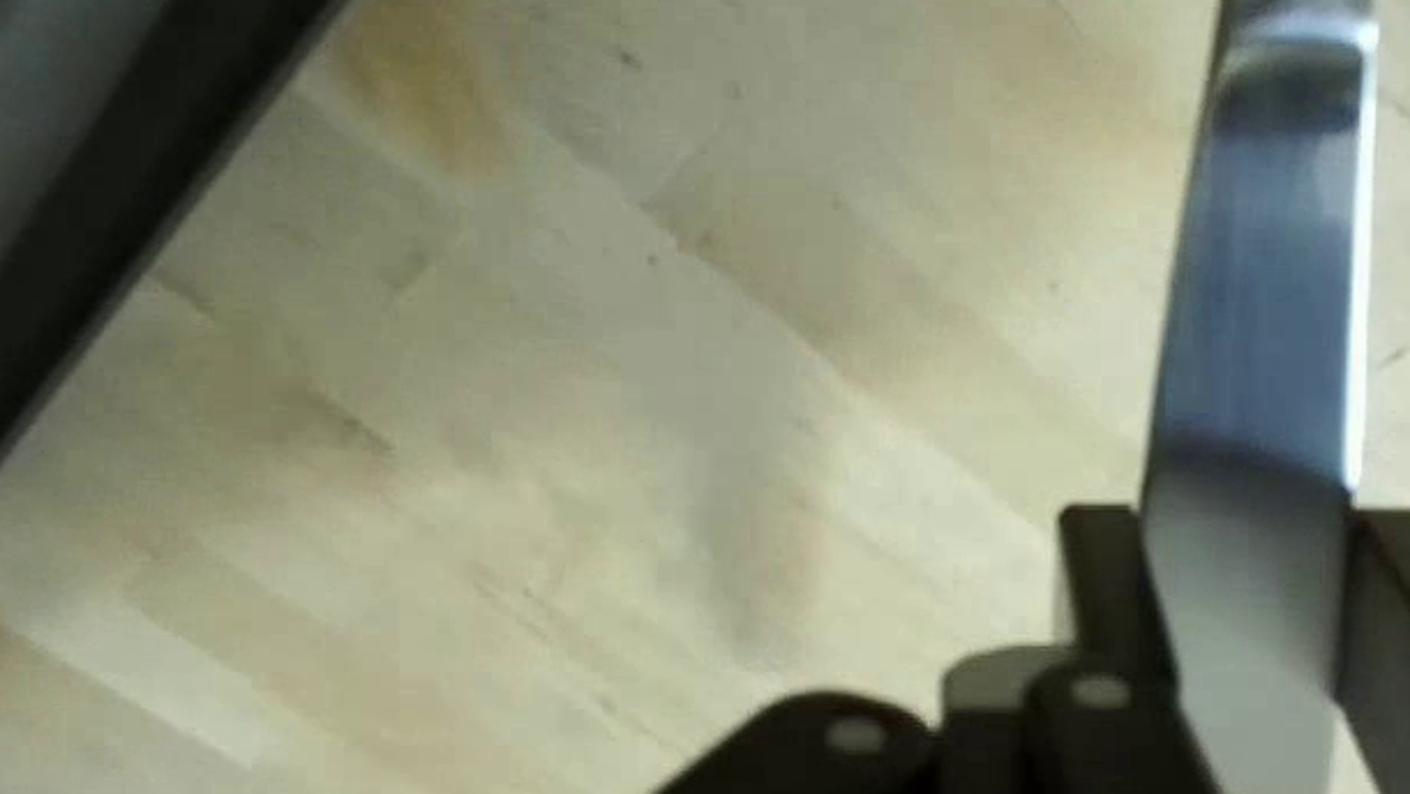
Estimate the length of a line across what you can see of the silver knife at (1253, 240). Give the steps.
Physical size: about 1.7 cm
Edges: (1181, 234), (1372, 250)
Size in pixels = sqrt((1372 - 1181)^2 + (250 - 234)^2) = 192 px
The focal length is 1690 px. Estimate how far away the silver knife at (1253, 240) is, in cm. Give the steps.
Depth = focal length * physical size / size in pixels = 1690 * 1.7 / 192 = 15.0 cm
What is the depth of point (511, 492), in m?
0.302
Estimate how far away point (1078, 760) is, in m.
0.118
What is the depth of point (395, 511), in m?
0.306
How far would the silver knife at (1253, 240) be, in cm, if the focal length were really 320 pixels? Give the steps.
Depth = focal length * physical size / size in pixels = 320 * 1.7 / 192 = 2.8 cm
